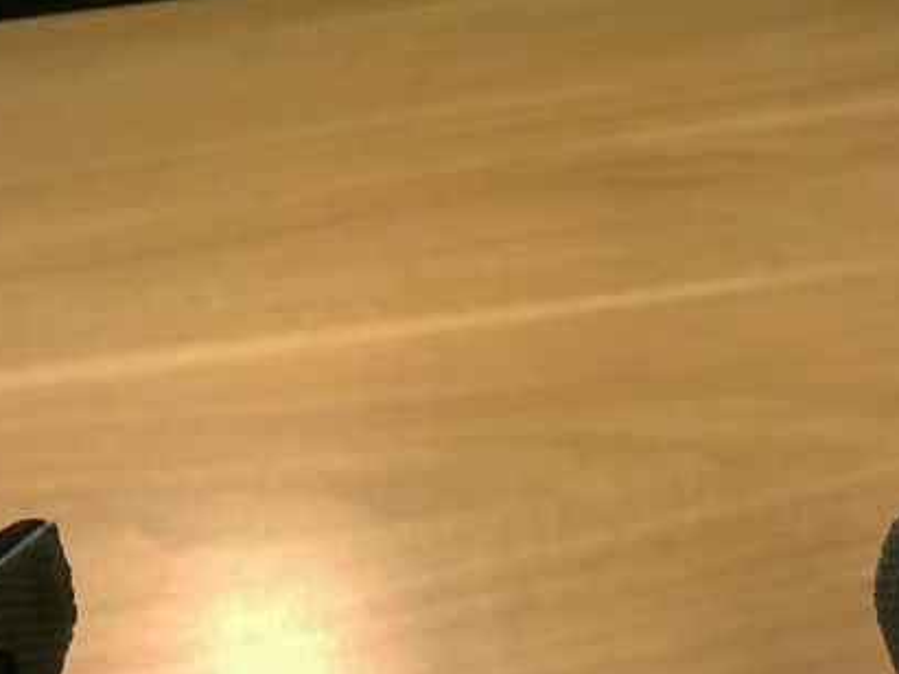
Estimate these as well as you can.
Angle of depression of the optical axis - 44°
